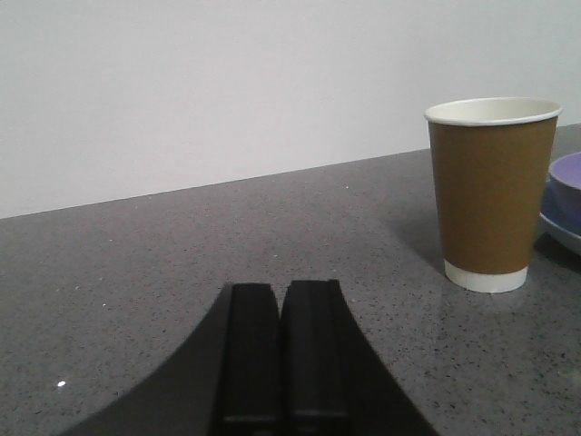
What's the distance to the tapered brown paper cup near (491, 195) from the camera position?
The tapered brown paper cup near (491, 195) sits about 30.1 centimetres away.
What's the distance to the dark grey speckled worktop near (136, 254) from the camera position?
The dark grey speckled worktop near (136, 254) sits about 46.0 centimetres away.
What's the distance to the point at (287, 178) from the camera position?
The point at (287, 178) sits about 65.9 centimetres away.
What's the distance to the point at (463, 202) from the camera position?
The point at (463, 202) sits about 31.5 centimetres away.
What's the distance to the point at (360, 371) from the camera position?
The point at (360, 371) sits about 8.1 centimetres away.
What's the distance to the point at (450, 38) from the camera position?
The point at (450, 38) sits about 68.1 centimetres away.
